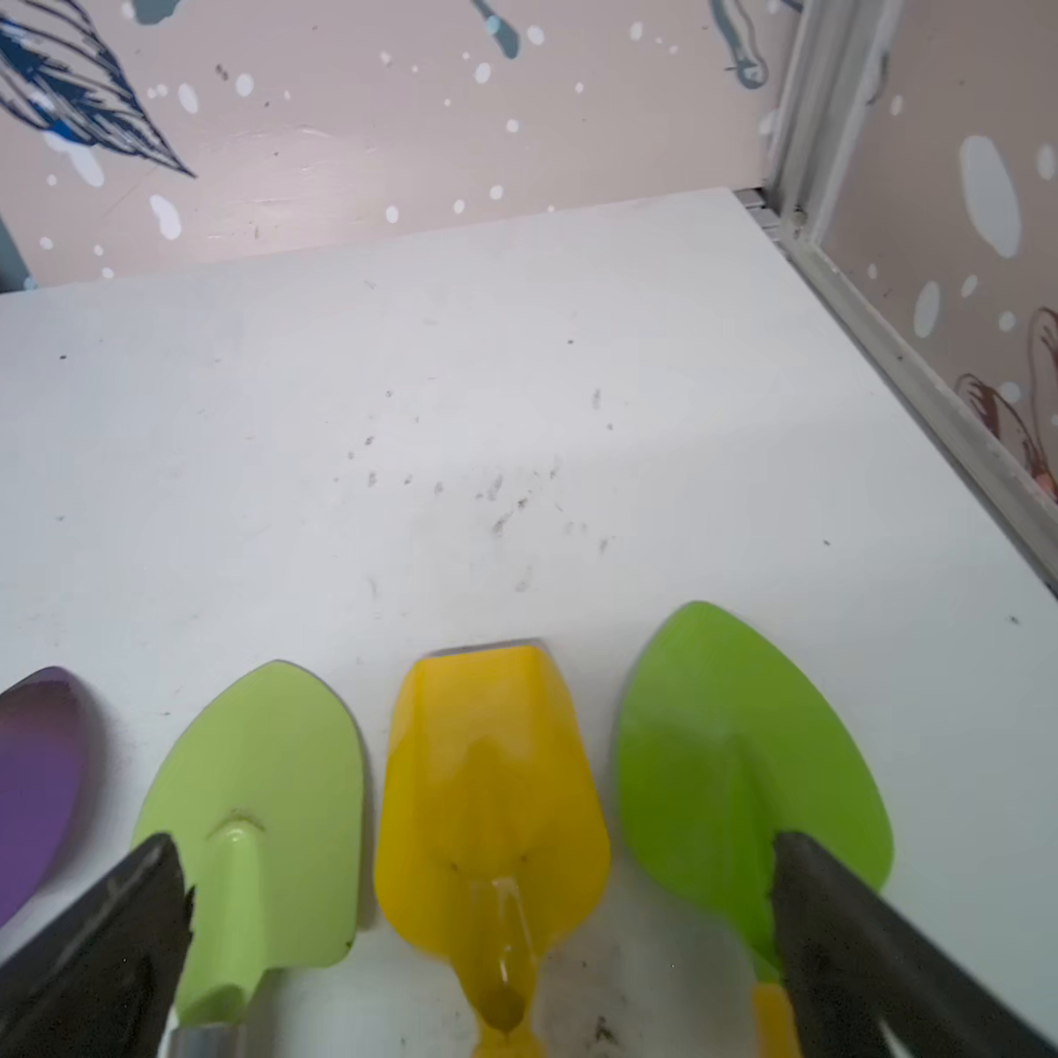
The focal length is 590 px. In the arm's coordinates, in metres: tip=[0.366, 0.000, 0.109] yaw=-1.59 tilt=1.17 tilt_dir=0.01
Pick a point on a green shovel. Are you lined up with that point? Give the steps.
Green shovel: pixel (742, 765)
Where the gripper would land if it went straight down: (488, 935)
Error right in the picture ≈ 0.077 m
Error up in the picture ≈ 0.043 m
Picture right, in the arm's axes = (cos(yaw), sin(yaw)) = (cos(-1.59), sin(-1.59)) = (-0.019, -1.000)
Picture up, in the arm's axes = (-sin(yaw), cos(yaw)) = (1.000, -0.019)
Move = error right × picture right + error up × picture up = 0.077 × (-0.019, -1.000) + 0.043 × (1.000, -0.019) = (0.042, -0.078) m
Goal = tip + move = (0.366, 0.000) + (0.042, -0.078) = (0.408, -0.078) m
Distance to move = √(0.042² + (-0.078)²) = 0.089 m
Lined up (within 0.02 m)? 0.089 ≥ 0.02, so no
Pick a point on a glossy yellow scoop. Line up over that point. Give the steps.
Glossy yellow scoop: pixel (495, 843)
Where the gripper would land if it went straight down: (488, 935)
Error right in the picture ≈ 0.003 m
Error up in the picture ≈ 0.020 m
Picture right, in the arm's axes = (cos(yaw), sin(yaw)) = (cos(-1.59), sin(-1.59)) = (-0.019, -1.000)
Picture up, in the arm's axes = (-sin(yaw), cos(yaw)) = (1.000, -0.019)
Move = error right × picture right + error up × picture up = 0.003 × (-0.019, -1.000) + 0.020 × (1.000, -0.019) = (0.020, -0.003) m
Goal = tip + move = (0.366, 0.000) + (0.020, -0.003) = (0.386, -0.003) m
Distance to move = √(0.020² + (-0.003)²) = 0.02022 m
Already lined up (within 0.02 m)? 0.02022 ≥ 0.02, so no
